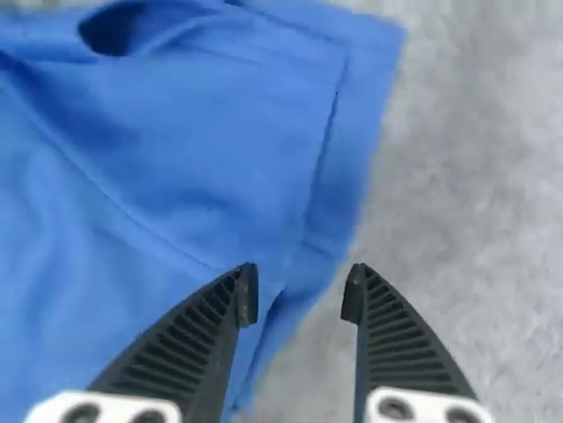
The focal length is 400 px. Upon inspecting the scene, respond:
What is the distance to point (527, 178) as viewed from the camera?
0.621 ft

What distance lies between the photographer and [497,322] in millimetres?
204

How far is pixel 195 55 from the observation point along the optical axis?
156 millimetres

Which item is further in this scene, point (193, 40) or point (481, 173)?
point (481, 173)

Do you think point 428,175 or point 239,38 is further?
point 428,175

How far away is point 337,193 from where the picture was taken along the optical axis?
174 millimetres

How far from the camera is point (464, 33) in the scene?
0.169m

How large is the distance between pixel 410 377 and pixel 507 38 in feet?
0.520

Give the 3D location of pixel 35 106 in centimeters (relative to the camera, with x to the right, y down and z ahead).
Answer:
(-9.2, -3.8, 14.4)

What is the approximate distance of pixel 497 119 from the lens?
0.592ft

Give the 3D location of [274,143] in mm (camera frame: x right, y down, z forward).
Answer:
(-7, -29, 165)

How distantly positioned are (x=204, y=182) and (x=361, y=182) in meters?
0.068

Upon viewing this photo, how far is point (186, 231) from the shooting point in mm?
160

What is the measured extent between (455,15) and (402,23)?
0.94 inches

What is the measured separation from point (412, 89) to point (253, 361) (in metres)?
0.140

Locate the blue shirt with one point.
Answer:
[157,176]

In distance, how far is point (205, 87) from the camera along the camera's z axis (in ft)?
0.519

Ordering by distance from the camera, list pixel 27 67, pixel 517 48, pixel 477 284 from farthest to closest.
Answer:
pixel 477 284
pixel 517 48
pixel 27 67
